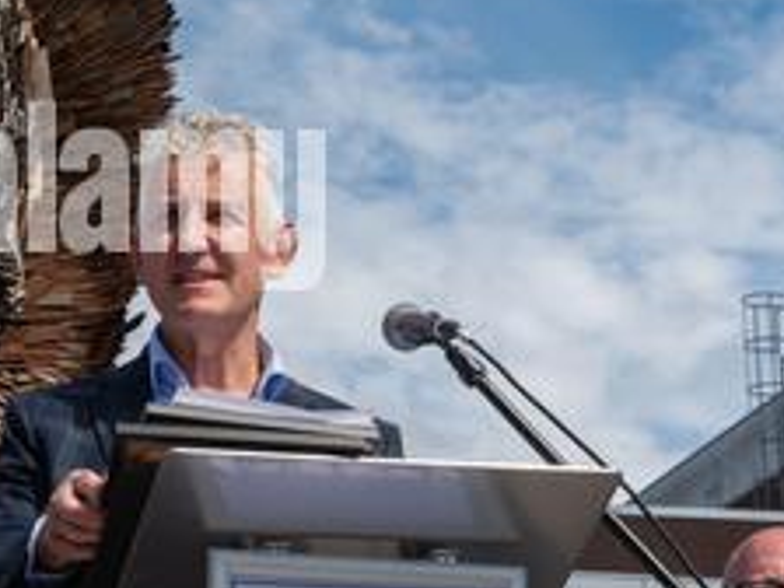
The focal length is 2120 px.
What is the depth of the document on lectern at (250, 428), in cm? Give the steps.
Edge pixels: (116, 428), (382, 426)
True size across the view ≈ 28.2 cm
Size in pixels = √((382 - 116)² + (428 - 426)²) = 266 px
Depth = focal length · true size / size in pixels = 2120 · 28.2 / 266 = 224.8 cm
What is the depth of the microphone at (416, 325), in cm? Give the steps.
Edge pixels: (383, 337), (458, 322)
True size across the view ≈ 11.1 cm
Size in pixels = √((458 - 383)² + (337 - 322)²) = 76 px
Depth = focal length · true size / size in pixels = 2120 · 11.1 / 76 = 309.6 cm
